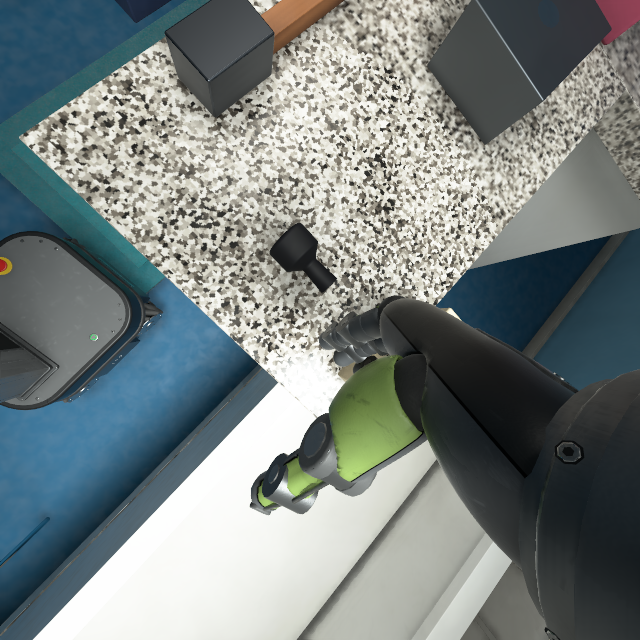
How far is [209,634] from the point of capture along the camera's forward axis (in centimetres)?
87.8

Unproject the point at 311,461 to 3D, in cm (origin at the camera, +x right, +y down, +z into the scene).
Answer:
(-0.3, 5.0, 9.8)

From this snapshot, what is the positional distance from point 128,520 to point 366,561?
0.793 m

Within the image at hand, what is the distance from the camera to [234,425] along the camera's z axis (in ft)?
2.176

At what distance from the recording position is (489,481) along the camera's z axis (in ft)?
0.185

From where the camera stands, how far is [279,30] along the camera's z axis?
0.274 meters

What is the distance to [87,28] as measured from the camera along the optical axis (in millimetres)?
1007

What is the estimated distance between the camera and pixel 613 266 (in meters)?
1.469

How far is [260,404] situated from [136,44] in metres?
1.376

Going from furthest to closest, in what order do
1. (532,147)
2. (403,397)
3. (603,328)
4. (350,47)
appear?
(603,328) > (532,147) > (350,47) > (403,397)

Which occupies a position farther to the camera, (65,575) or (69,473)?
(69,473)

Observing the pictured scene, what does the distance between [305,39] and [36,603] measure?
1.460 metres

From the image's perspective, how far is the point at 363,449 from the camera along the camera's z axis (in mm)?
89

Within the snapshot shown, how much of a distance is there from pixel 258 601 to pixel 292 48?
1.373 m

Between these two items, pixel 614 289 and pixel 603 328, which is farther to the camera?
pixel 614 289

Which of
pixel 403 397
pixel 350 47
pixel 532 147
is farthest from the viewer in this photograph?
pixel 532 147

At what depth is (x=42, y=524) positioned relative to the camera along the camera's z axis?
3.079 ft

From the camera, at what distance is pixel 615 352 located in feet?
3.716

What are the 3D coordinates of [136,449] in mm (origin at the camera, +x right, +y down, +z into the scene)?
(-683, 482, 1036)

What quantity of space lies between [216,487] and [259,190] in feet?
3.061

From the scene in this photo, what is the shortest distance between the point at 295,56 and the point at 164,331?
1.004m

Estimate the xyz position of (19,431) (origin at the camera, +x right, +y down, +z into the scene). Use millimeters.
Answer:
(-1029, 382, 953)

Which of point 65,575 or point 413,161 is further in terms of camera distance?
point 65,575
